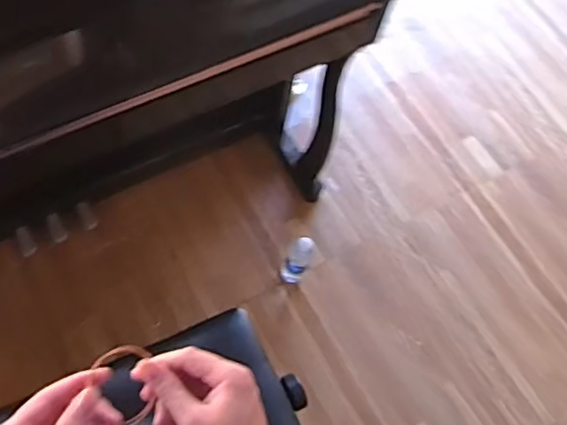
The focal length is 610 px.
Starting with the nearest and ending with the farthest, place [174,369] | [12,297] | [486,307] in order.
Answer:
[174,369] → [12,297] → [486,307]

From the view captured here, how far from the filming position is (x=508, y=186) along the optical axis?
190.6cm

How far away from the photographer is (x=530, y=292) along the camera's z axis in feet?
5.713

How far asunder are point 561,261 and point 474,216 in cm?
26.1

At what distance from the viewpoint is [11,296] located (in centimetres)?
154.1

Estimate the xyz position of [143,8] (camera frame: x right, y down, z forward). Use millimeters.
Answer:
(-352, -512, 1494)

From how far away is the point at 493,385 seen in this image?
162.2 cm

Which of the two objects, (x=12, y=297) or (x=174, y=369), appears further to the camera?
(x=12, y=297)

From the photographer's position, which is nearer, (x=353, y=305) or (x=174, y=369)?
(x=174, y=369)

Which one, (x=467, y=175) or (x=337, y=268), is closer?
(x=337, y=268)

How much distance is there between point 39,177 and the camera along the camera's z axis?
152.7cm

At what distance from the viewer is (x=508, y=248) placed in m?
1.778

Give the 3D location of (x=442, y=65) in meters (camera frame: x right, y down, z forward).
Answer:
(0.513, -0.479, 2.067)

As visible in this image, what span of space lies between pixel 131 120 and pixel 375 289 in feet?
2.650

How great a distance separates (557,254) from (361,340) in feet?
2.069

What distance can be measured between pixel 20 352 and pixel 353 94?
1.224 m

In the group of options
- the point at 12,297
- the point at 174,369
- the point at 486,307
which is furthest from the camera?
the point at 486,307

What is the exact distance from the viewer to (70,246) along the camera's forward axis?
1592 mm

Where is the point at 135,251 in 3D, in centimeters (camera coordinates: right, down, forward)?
(-40.3, 10.8, 162.4)

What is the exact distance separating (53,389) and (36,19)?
3.362 feet

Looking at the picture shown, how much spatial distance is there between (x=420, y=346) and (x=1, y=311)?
1.102 meters

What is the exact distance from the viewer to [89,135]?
1.539 metres

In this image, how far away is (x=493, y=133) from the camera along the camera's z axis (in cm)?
191.9
